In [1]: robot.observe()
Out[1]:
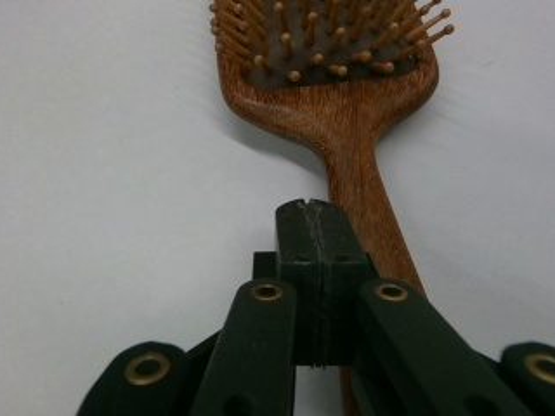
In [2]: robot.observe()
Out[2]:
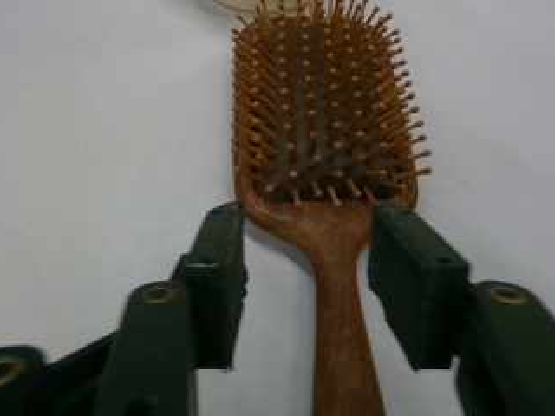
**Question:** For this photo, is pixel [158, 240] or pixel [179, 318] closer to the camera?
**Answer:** pixel [179, 318]

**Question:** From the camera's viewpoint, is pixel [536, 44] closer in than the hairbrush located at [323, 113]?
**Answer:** nope

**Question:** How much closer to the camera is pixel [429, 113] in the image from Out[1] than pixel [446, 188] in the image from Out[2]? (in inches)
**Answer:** 1.4 in

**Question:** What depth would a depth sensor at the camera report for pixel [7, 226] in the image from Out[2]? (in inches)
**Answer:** 6.6 in

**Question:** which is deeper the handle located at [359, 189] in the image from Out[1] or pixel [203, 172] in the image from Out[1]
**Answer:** pixel [203, 172] in the image from Out[1]

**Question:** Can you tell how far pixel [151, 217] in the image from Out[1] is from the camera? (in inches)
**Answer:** 5.1 in

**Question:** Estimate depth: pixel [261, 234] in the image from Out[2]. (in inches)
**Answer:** 6.7 in

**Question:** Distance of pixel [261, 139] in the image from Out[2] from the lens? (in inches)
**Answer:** 6.4 in

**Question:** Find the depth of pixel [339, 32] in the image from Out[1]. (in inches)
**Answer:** 4.7 in

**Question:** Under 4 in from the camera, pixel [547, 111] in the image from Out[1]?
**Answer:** nope

